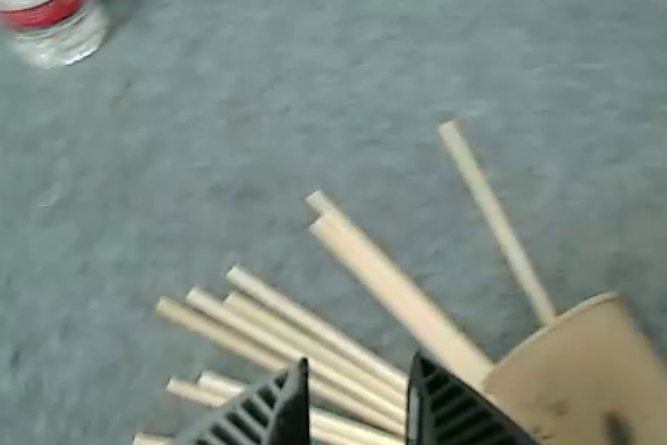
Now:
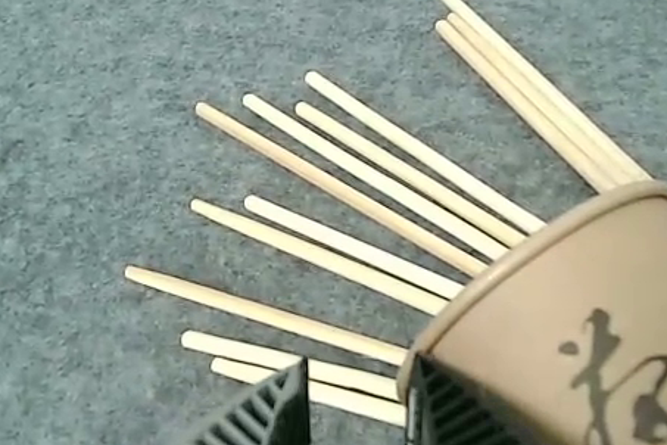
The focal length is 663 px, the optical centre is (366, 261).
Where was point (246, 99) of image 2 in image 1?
[191, 291]
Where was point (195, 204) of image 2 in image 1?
[169, 382]
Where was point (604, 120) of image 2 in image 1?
[429, 288]
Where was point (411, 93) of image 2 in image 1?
[302, 278]
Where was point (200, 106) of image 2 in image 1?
[156, 301]
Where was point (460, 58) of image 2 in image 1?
[330, 247]
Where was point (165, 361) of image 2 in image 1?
out of view
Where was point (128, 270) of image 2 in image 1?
[133, 438]
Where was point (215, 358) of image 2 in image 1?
out of view
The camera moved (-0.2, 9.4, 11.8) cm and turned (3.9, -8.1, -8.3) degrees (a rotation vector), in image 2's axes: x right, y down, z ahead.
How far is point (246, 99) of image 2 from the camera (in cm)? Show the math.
Match in image 1: (191, 291)
Lens distortion: small
Without the rotation = (191, 291) rotated by (-3.9, 8.1, 8.3) degrees = (282, 317)
Shift in y = 317 − 99 = 218 px
Pixels from centre = 317 − 261 = 56 px
Depth = (focal length × move down − pixels from centre × move ahead) ÷ shift = (663 × 9.4 − 56 × 11.8) ÷ 218 = (6232.2 − 660.8) ÷ 218 = 5571.4 ÷ 218 = 25.6 cm
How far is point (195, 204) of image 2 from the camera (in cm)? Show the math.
Match in image 1: (169, 382)
Lens distortion: small
Without the rotation = (169, 382) rotated by (-3.9, 8.1, 8.3) degrees = (247, 402)
Shift in y = 402 − 204 = 198 px
Pixels from centre = 402 − 261 = 141 px
Depth = (focal length × move down − pixels from centre × move ahead) ÷ shift = (663 × 9.4 − 141 × 11.8) ÷ 198 = (6232.2 − 1663.8) ÷ 198 = 4568.4 ÷ 198 = 23.1 cm
